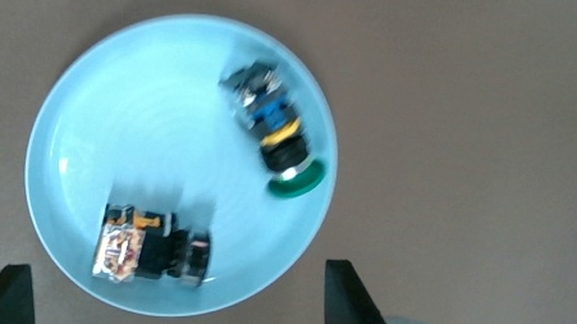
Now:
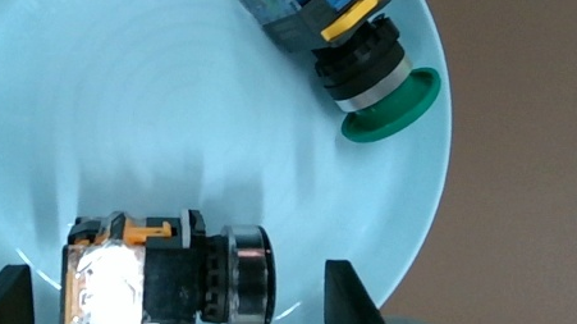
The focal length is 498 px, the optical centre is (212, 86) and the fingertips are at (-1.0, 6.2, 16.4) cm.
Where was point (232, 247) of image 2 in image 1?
[190, 239]
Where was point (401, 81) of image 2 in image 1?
[304, 168]
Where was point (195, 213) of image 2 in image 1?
[174, 215]
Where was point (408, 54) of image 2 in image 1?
[312, 152]
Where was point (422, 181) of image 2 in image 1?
[306, 224]
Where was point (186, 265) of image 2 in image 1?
[164, 244]
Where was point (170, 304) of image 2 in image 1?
[151, 263]
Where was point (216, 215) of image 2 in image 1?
[185, 217]
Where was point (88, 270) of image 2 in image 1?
[112, 237]
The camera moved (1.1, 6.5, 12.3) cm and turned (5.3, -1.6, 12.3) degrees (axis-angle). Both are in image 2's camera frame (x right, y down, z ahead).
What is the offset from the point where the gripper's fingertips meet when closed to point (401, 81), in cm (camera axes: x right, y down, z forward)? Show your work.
Match in image 1: (304, 168)
Lens distortion: small
Without the rotation = (304, 168) rotated by (-5.3, 1.6, -12.3) degrees = (341, 193)
Disparity in y = 193 − 81 = 112 px
Pixels from centre = 193 − 86 = 107 px
Depth = (focal length × move down − pixels from centre × move ahead) ÷ disparity = (498 × 6.5 − 107 × 12.3) ÷ 112 = (3237 − 1316.1) ÷ 112 = 1920.9 ÷ 112 = 17.2 cm
Right of the camera = (x − centre x) × depth ÷ focal length = (401 − 212) × 17.2 ÷ 498 = 6.5 cm
Down from the camera = (y − centre y) × depth ÷ focal length = (81 − 86) × 17.2 ÷ 498 = -0.2 cm
Offset = (right, down, depth) − fingertips = (6.5, -0.2, 17.2) − (-1.0, 6.2, 16.4) = (7.5, -6.4, 0.8) cm
Between the fingers? no
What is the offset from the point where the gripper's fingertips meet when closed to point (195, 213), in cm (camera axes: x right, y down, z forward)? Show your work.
Match in image 1: (174, 215)
Lens distortion: small
Without the rotation = (174, 215) rotated by (-5.3, 1.6, -12.3) degrees = (221, 269)
Disparity in y = 269 − 213 = 56 px
Pixels from centre = 269 − 86 = 183 px
Depth = (focal length × move down − pixels from centre × move ahead) ÷ disparity = (498 × 6.5 − 183 × 12.3) ÷ 56 = (3237 − 2250.9) ÷ 56 = 986.1 ÷ 56 = 17.6 cm
Right of the camera = (x − centre x) × depth ÷ focal length = (195 − 212) × 17.6 ÷ 498 = -0.6 cm
Down from the camera = (y − centre y) × depth ÷ focal length = (213 − 86) × 17.6 ÷ 498 = 4.5 cm
Offset = (right, down, depth) − fingertips = (-0.6, 4.5, 17.6) − (-1.0, 6.2, 16.4) = (0.4, -1.7, 1.2) cm
Between the fingers? maybe
